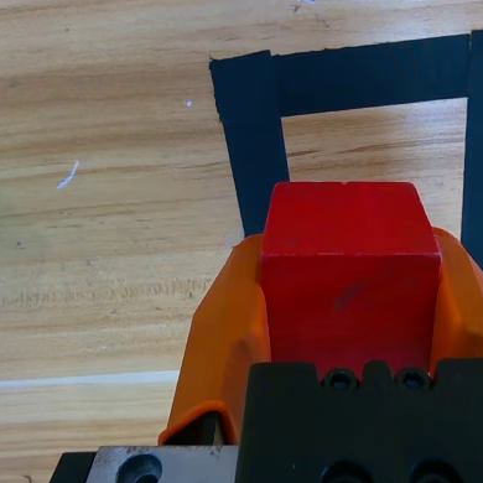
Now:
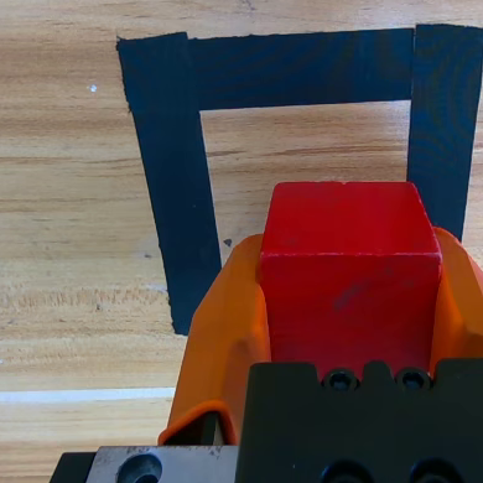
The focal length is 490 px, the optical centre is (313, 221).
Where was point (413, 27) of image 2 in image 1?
[468, 33]
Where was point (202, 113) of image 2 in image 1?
[283, 119]
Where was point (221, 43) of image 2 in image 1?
[299, 58]
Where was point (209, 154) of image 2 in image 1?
[289, 154]
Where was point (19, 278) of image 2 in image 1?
[122, 272]
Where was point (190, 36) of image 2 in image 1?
[272, 53]
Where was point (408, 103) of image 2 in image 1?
[465, 100]
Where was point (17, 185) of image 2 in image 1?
[122, 190]
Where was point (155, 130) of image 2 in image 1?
[242, 136]
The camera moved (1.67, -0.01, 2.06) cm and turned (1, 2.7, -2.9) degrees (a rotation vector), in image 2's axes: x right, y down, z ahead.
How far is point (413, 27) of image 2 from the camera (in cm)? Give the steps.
Same point in image 1: (468, 33)
Lens distortion: small
With the camera's turn undone = (468, 33) rotated by (-1, -2.7, 2.9) degrees = (451, 53)
Disparity in x = 451 − 413 = 38 px
Pixels from centre = 451 − 313 = 138 px
Depth = (focal length × move right − pixels from centre × move ahead) / disparity = (490 × 1.67 − 138 × 2.06) / 38 = (818.3 − 284.28) / 38 = 534.02 / 38 = 14.1 cm
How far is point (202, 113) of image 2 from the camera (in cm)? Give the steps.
Same point in image 1: (283, 119)
Lens distortion: small
With the camera's turn undone = (283, 119) rotated by (-1, -2.7, 2.9) degrees = (265, 126)
Disparity in x = 265 − 202 = 63 px
Pixels from centre = 265 − 313 = -48 px
Depth = (focal length × move right − pixels from centre × move ahead) / disparity = (490 × 1.67 − (-48) × 2.06) / 63 = (818.3 − (-98.88)) / 63 = 917.18 / 63 = 14.6 cm
